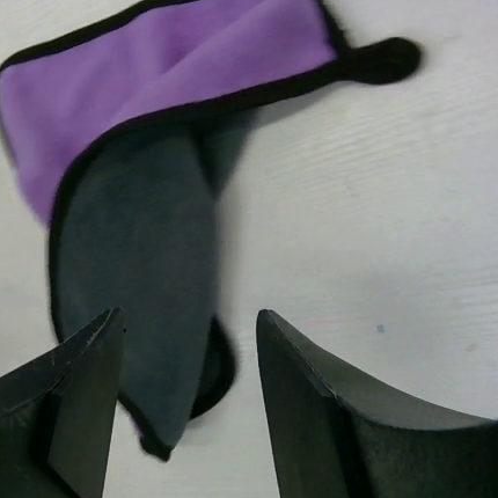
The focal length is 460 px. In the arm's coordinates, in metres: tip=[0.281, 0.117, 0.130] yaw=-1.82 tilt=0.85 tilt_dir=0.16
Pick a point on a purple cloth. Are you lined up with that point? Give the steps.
Purple cloth: at (255, 34)
Where the gripper would land if lowered vertically: (279, 275)
Offset right in the picture ~ -0.006 m
Offset up in the picture ~ 0.121 m
Picture right, in the arm's axes = (cos(yaw), sin(yaw)) = (cos(-1.82), sin(-1.82)) = (-0.247, -0.969)
Picture up, in the arm's axes = (-sin(yaw), cos(yaw)) = (0.969, -0.247)
Move = offset right * picture right + offset up * picture up = -0.006 * (-0.247, -0.969) + 0.121 * (0.969, -0.247) = (0.119, -0.024) m
New position = tip + move = (0.281, 0.117) + (0.119, -0.024) = (0.400, 0.093) m
Length of the move = sqrt(0.119**2 + (-0.024)**2) = 0.121 m
Lined up (within 0.02 m)? 0.121 >= 0.02, so no
